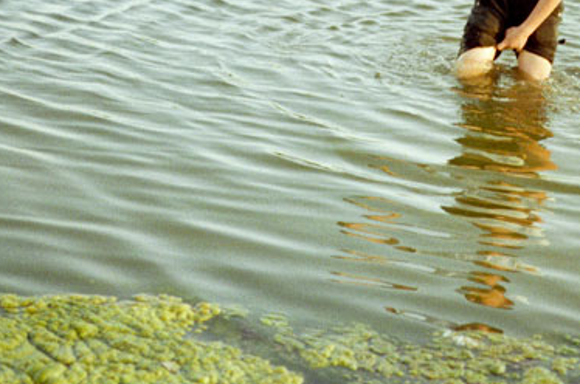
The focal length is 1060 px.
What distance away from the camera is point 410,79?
7708 mm

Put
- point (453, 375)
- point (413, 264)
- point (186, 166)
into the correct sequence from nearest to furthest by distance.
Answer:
point (453, 375) < point (413, 264) < point (186, 166)

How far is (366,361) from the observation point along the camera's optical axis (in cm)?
419

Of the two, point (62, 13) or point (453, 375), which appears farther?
point (62, 13)

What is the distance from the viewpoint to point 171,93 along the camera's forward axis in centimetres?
699

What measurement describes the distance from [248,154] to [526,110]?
7.01 feet

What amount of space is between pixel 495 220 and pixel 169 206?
167 centimetres

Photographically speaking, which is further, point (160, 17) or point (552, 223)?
point (160, 17)

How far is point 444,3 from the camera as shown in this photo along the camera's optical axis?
389 inches

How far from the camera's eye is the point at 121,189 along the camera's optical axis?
556 centimetres

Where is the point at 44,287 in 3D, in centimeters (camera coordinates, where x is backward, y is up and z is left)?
(-460, -40, 103)

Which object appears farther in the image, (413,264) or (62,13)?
(62,13)

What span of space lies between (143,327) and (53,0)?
507 centimetres

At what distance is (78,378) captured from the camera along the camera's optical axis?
3.99 m

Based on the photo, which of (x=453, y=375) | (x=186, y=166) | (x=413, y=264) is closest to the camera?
(x=453, y=375)

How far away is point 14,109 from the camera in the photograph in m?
6.48

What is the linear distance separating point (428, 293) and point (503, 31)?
11.2 ft

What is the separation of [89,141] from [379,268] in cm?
205

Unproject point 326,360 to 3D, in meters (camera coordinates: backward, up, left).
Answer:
(-4.18, -0.65, -0.14)

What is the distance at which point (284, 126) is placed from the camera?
6.58m

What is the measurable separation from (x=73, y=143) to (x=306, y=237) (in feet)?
5.41

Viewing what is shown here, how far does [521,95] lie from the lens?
7422mm

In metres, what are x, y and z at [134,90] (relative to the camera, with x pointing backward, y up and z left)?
(-6.98, 0.66, 1.00)
